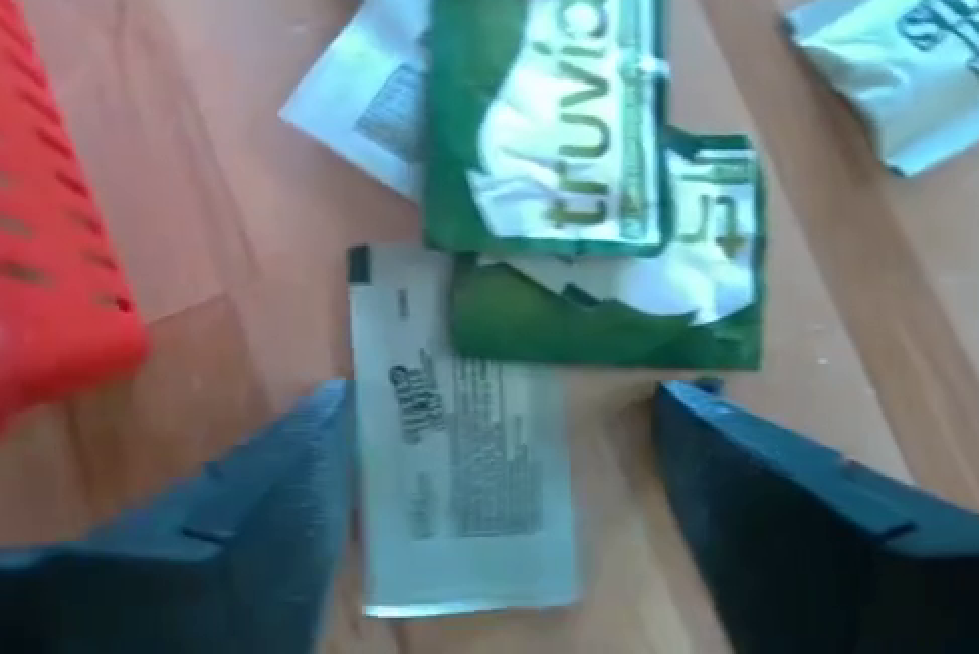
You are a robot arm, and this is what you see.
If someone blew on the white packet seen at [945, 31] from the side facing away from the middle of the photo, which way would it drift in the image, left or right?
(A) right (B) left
(B) left
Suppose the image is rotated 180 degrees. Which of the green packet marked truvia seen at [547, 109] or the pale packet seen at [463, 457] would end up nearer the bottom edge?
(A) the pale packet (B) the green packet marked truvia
(B) the green packet marked truvia
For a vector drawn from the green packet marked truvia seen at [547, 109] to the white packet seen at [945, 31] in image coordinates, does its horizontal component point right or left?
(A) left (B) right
(B) right
